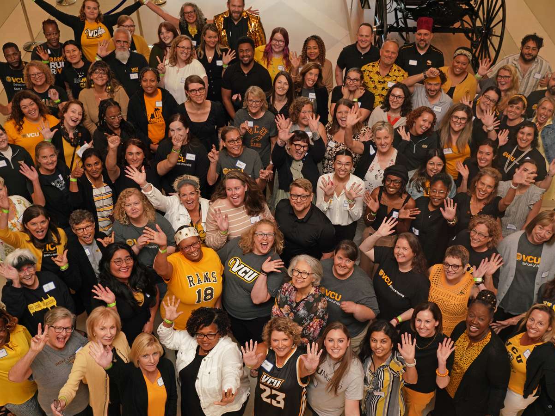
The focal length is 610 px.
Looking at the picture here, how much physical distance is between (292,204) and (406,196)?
1059 millimetres

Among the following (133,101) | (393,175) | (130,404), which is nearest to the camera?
(130,404)

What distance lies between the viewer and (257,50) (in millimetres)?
7366

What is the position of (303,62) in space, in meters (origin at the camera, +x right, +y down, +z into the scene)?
(0.29, -1.67, 6.97)

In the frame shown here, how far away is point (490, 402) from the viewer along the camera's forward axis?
14.1ft

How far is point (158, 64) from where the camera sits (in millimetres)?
7200

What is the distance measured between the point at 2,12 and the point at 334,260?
29.4ft

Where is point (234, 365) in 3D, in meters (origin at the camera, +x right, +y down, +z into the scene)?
(-0.29, 1.09, 4.19)

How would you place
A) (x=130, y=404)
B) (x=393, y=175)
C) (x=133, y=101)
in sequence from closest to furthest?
1. (x=130, y=404)
2. (x=393, y=175)
3. (x=133, y=101)

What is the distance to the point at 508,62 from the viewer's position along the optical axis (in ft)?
23.2

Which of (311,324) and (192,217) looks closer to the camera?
(311,324)

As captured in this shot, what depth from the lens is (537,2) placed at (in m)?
11.5

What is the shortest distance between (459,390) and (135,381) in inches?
89.1

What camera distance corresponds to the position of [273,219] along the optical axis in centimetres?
516

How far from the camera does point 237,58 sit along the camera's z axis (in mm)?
7337

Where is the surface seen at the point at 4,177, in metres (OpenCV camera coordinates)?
(-2.52, -0.28, 5.69)

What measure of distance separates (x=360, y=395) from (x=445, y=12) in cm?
620

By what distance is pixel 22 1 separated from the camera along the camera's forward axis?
8970 millimetres

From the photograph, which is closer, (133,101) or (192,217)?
(192,217)

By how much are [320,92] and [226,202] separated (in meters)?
2.23

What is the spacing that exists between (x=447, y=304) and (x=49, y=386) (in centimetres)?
294

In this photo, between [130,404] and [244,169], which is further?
[244,169]

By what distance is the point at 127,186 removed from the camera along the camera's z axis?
5679 mm
